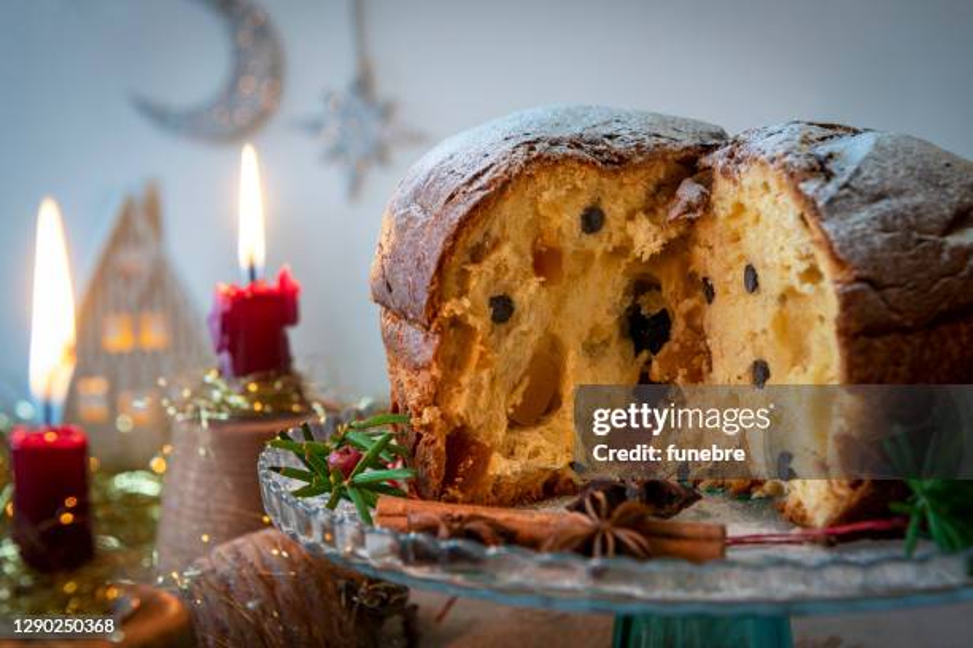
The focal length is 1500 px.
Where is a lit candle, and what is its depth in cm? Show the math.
Pixel: (51, 443)
Endpoints: (48, 199), (51, 567)
Size in pixels = √((51 − 48)² + (567 − 199)²) = 368 px
Actual size ≈ 9.3 cm
Distance from the camera = focal length × actual size ÷ size in pixels = 1500 × 9.3 ÷ 368 = 37.9 cm
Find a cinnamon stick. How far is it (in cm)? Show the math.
Pixel: (550, 524)
Endpoints: (376, 509), (722, 543)
Size in pixels = √((722 − 376)² + (543 − 509)²) = 348 px
Actual size ≈ 8.3 cm
Distance from the camera = focal length × actual size ÷ size in pixels = 1500 × 8.3 ÷ 348 = 35.8 cm
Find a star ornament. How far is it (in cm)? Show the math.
Pixel: (358, 131)
Endpoints: (356, 194), (358, 75)
Size in pixels = √((358 − 356)² + (194 − 75)²) = 119 px
Actual size ≈ 5.3 cm
Distance from the camera = focal length × actual size ÷ size in pixels = 1500 × 5.3 ÷ 119 = 66.8 cm
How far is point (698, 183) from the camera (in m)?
0.42
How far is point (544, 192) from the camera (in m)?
0.42
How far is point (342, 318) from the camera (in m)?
0.71
